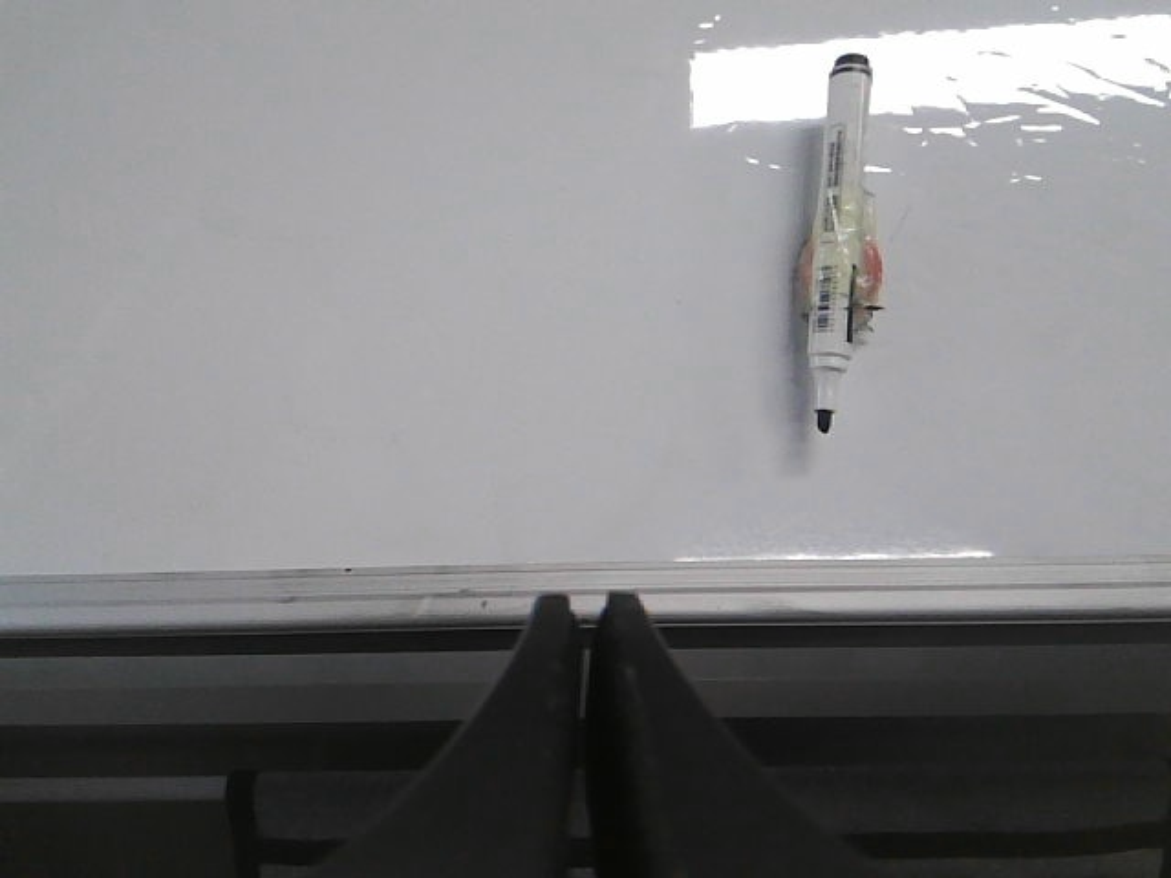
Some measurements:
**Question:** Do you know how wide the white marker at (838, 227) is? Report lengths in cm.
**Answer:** 1.6 cm

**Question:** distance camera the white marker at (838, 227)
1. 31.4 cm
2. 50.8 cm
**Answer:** 1.

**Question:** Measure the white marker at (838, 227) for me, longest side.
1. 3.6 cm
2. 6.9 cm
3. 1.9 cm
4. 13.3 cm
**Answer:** 4.

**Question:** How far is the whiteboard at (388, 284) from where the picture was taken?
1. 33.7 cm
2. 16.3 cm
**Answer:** 1.

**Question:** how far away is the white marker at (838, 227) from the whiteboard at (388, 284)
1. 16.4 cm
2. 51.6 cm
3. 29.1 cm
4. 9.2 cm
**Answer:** 1.

